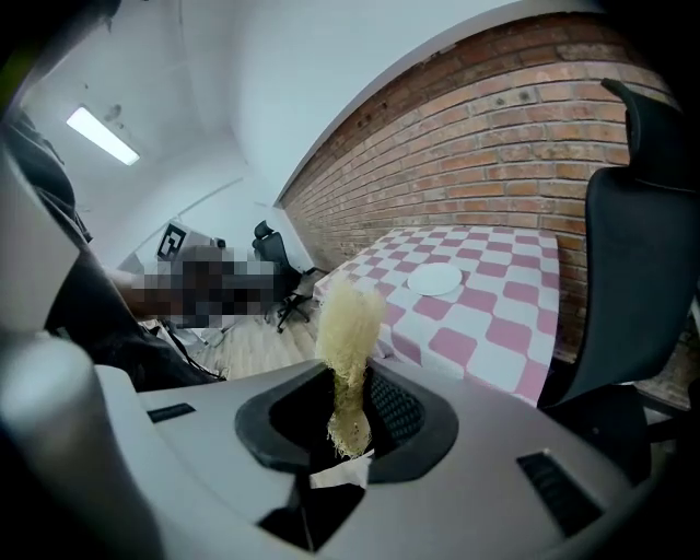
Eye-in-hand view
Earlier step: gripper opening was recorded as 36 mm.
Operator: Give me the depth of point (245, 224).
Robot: 250.8 cm
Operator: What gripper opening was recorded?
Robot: 36 mm.
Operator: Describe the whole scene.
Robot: A gripper in the foreground has a pale yellow, fibrous object at its opening, beside a table with a pink and white checked cover and a round white plate. Behind the table is a brick wall, with black office chairs around the room. Part of the background on the left is pixelated, and a bright light is on the ceiling.
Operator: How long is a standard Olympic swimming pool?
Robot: A standard Olympic swimming pool is 50 metres long.
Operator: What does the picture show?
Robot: It shows a wide-angle view from a gripper with a pale yellow, fibrous object, facing a checked table with a white plate in a room with a brick wall.
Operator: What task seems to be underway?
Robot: The gripper seems to be handling a pale yellow, fibrous object near a table, perhaps to clean something.
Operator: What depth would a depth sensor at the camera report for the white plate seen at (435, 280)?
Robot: 44.0 cm
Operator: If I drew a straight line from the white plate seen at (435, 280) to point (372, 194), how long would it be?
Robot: 75.5 cm
